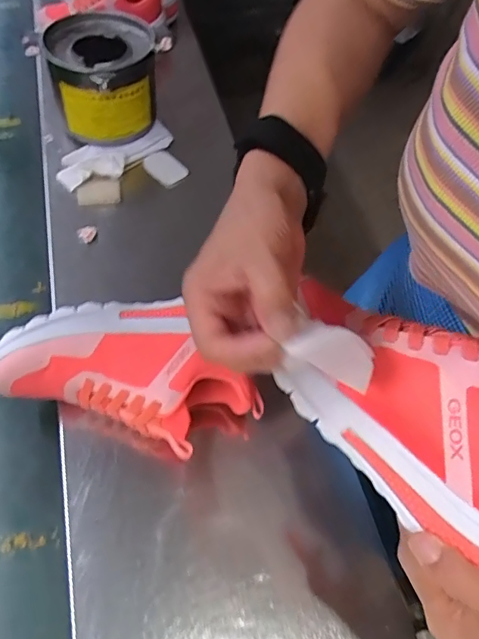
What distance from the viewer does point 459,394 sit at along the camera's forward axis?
27.3 cm

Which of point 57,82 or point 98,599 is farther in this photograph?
point 57,82

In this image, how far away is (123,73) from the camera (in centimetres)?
59.3

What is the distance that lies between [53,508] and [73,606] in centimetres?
9.2

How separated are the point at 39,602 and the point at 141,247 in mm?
384

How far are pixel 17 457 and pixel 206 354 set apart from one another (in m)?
0.31

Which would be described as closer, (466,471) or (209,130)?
(466,471)

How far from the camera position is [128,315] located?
431mm

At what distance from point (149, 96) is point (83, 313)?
1.205 feet

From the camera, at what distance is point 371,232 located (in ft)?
2.38

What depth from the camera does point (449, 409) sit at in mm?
274

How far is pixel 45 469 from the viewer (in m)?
0.47

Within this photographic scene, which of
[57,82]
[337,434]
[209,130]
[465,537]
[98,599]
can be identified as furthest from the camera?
[209,130]

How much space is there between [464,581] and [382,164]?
1.818 ft

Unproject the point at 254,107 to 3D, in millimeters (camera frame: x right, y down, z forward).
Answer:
(52, -787, 1833)

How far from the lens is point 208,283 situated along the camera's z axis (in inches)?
10.68

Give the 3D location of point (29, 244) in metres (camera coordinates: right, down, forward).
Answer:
(-0.267, -0.096, 0.604)

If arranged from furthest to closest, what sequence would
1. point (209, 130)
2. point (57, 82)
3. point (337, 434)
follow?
point (209, 130) → point (57, 82) → point (337, 434)

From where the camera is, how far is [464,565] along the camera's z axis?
26.2cm

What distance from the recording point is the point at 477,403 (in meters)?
0.27

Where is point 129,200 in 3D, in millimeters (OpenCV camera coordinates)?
(-142, -154, 622)

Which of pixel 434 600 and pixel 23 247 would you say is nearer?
pixel 434 600

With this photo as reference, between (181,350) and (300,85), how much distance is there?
0.749 feet
